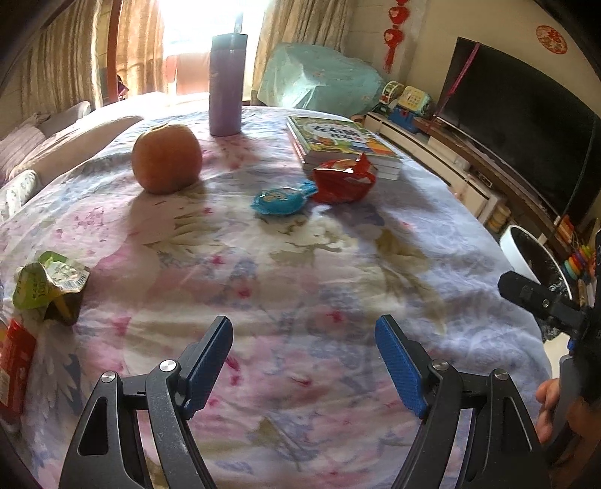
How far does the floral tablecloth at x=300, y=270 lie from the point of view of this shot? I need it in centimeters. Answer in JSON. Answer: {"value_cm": 17.7}
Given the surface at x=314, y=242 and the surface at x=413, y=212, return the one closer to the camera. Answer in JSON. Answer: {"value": "surface at x=314, y=242"}
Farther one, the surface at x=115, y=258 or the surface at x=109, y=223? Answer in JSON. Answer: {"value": "surface at x=109, y=223"}
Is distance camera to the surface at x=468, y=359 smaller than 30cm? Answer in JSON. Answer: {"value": true}
